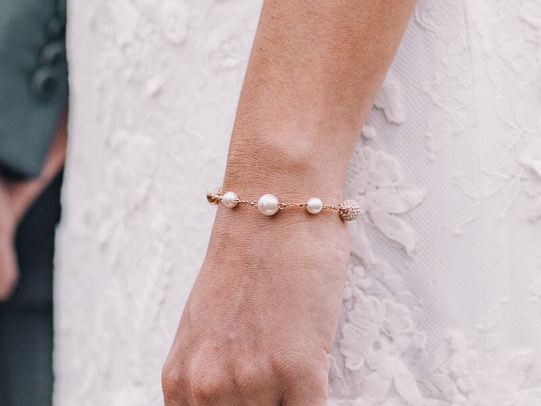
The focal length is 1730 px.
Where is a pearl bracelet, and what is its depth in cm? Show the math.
Position in the image: (277, 205)
Edge pixels: (205, 197), (360, 210)
Apparent size = sqrt((360 - 205)**2 + (210 - 197)**2) = 156 px
Physical size ~ 6.2 cm
Distance = focal length * physical size / apparent size = 1730 * 6.2 / 156 = 68.8 cm
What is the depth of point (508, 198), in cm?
71.2
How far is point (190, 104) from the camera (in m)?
0.77
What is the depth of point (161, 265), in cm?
78.4
